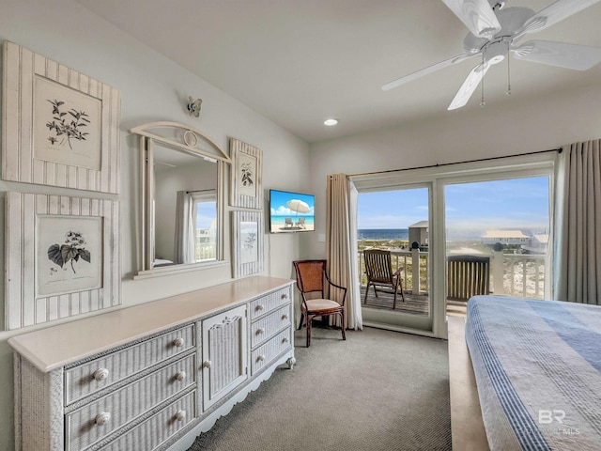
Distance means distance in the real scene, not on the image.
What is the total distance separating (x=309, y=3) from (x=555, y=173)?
2722mm

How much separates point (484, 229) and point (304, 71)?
2.54 meters

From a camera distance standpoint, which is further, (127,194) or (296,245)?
(296,245)

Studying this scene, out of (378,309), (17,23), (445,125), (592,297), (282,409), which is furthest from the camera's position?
(378,309)

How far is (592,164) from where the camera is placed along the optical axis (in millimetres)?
2287

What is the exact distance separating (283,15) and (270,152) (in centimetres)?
159

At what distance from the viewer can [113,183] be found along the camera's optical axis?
1.61 m

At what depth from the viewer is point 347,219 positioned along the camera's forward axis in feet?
11.3

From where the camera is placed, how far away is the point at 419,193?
10.8ft

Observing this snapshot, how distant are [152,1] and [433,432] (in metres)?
3.11

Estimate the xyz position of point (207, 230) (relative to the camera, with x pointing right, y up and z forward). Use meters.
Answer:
(-0.80, -0.04, 2.25)

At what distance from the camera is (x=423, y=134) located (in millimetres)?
3127

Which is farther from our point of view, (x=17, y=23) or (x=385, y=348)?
(x=385, y=348)

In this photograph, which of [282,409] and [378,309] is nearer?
[282,409]

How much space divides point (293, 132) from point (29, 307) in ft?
9.83

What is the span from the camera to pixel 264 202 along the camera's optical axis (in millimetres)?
3027

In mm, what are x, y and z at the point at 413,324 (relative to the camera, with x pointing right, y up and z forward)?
(1448, -1268, 3361)

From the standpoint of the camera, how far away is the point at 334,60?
2.02m

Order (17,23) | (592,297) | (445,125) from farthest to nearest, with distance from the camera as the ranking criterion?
(445,125)
(592,297)
(17,23)

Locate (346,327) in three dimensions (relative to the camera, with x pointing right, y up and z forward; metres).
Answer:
(0.60, -1.35, 3.49)

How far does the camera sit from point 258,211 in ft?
9.34

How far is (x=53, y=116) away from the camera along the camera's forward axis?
54.6 inches

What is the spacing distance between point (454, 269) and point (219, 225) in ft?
8.93
